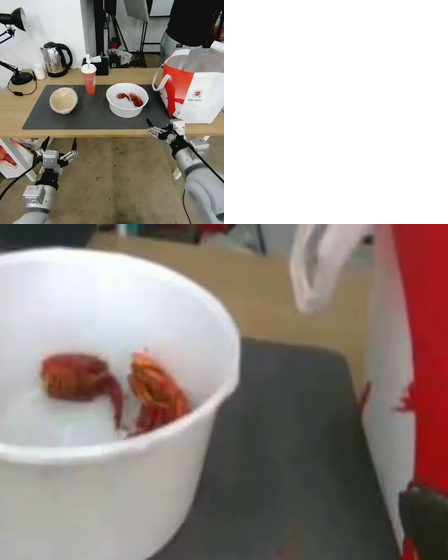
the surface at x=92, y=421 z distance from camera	421 millimetres.
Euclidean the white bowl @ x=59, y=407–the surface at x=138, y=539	170 millimetres.
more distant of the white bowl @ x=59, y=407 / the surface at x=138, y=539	The white bowl @ x=59, y=407.
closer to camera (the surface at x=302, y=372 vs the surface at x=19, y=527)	The surface at x=19, y=527.
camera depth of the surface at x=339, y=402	503 millimetres.
